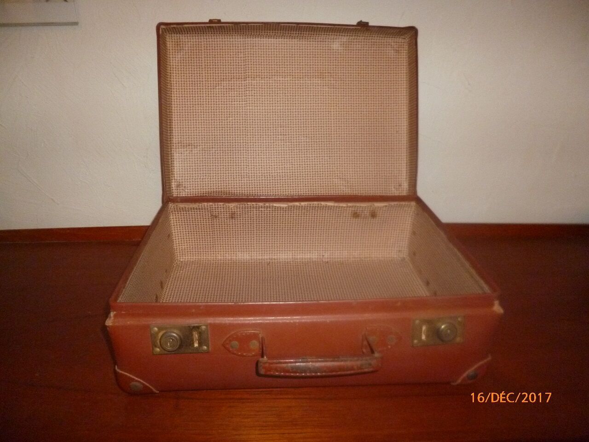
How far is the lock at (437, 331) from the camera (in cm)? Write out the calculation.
Edges: (412, 333), (463, 329)
True span: about 6.5 cm
Apparent span = sqrt((463 - 412)^2 + (333 - 329)^2) = 51 px
Focal length: about 410 px
Depth = focal length * true span / apparent span = 410 * 6.5 / 51 = 52.3 cm
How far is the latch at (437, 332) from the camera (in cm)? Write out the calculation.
Edges: (411, 333), (463, 329)
True span: about 6.5 cm
Apparent span = sqrt((463 - 411)^2 + (333 - 329)^2) = 52 px
Depth = focal length * true span / apparent span = 410 * 6.5 / 52 = 51.2 cm
